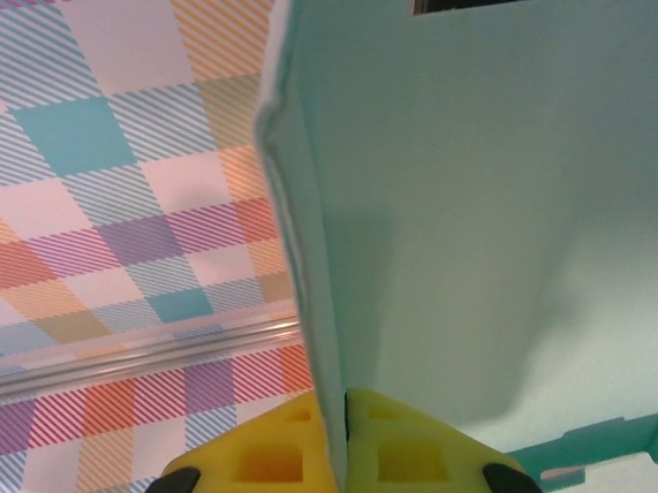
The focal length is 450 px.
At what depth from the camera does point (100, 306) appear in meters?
0.702

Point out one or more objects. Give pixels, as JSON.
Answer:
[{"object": "pale blue paper box", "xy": [488, 197]}]

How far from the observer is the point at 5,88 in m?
0.409

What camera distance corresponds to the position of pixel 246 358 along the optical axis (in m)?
0.835

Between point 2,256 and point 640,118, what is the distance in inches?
26.79

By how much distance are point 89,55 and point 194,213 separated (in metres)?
0.227

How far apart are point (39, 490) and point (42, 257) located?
40.3 cm

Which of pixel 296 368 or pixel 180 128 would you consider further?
pixel 296 368

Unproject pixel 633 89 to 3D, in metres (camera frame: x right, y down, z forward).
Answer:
(0.063, -0.033, 0.092)

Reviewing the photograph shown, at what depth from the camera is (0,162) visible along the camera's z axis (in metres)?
0.468

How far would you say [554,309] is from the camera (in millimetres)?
123

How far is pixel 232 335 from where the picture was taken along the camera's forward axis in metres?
0.834

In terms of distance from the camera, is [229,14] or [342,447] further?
[229,14]

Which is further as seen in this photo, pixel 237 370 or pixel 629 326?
pixel 237 370

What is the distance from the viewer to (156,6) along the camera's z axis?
379mm

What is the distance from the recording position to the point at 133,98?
0.441m

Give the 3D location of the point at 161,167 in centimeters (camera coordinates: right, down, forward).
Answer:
(-19.0, -9.0, 51.5)
